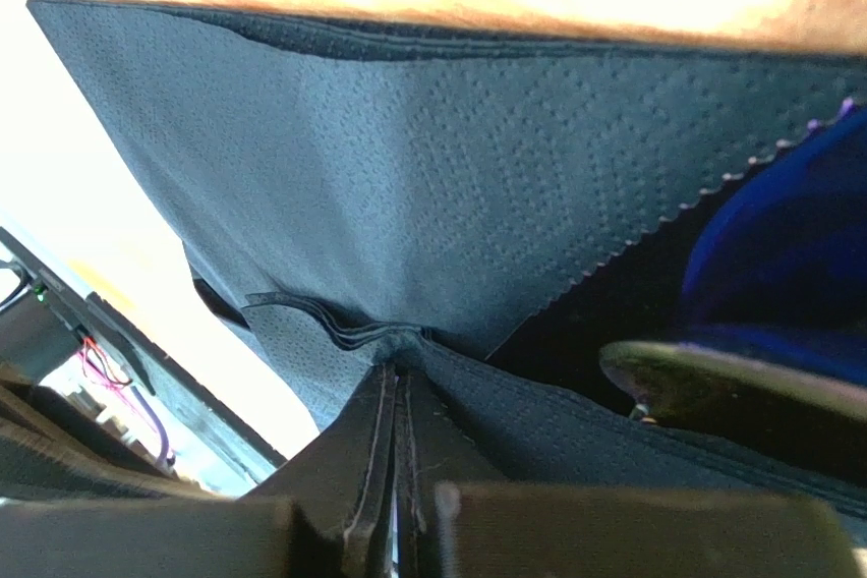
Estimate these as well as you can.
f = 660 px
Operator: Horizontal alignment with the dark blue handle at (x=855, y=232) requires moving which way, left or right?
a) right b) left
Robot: a
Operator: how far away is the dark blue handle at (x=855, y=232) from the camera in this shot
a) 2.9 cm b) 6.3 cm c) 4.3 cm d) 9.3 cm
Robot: b
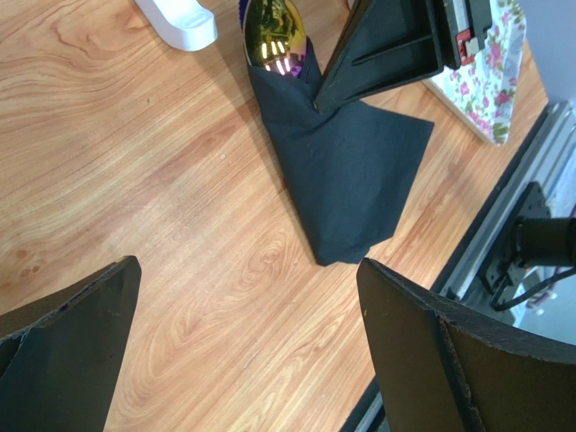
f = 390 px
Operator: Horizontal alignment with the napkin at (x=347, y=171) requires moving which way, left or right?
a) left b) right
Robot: b
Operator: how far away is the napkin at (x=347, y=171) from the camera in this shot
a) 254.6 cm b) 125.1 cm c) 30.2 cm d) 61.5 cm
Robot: c
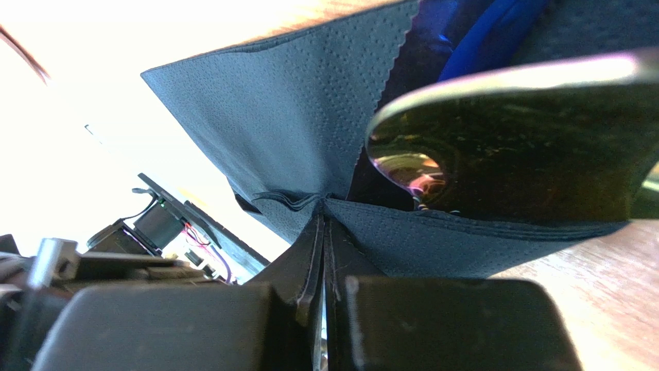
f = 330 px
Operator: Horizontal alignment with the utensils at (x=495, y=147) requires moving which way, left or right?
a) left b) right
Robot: b
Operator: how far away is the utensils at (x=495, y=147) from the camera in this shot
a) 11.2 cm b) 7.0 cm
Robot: b
